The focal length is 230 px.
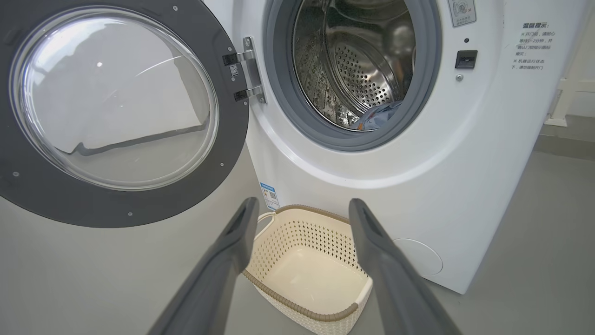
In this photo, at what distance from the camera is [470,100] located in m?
0.283

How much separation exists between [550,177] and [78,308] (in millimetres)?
1374

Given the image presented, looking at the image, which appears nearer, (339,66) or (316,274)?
(316,274)

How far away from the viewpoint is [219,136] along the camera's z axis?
1.546ft

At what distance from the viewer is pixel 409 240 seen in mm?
434

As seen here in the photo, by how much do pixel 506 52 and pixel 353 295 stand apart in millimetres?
486

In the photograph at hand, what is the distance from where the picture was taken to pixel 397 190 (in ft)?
1.316

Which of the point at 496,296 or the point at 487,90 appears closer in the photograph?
the point at 487,90

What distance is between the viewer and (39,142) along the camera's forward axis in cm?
30.4

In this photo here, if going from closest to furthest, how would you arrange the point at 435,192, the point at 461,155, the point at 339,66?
the point at 461,155, the point at 435,192, the point at 339,66

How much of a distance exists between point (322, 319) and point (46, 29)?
544mm

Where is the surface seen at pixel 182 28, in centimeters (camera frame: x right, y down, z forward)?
(-19.0, -23.4, 37.6)

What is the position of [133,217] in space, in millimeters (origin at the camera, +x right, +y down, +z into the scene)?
(-305, 95, 423)

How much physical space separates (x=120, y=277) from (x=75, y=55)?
0.600m

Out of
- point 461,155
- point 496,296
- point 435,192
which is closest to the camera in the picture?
point 461,155

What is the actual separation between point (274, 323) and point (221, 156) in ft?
1.192

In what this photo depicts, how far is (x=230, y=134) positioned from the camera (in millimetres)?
488

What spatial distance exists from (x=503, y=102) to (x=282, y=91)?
1.185 ft

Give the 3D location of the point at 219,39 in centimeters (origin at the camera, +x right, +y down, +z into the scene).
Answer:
(-14.4, -23.9, 42.4)

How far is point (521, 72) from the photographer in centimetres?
22.9

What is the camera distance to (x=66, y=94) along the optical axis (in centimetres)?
30.4

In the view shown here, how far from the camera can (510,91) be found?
0.798ft

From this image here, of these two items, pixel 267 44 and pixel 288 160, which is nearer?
pixel 267 44
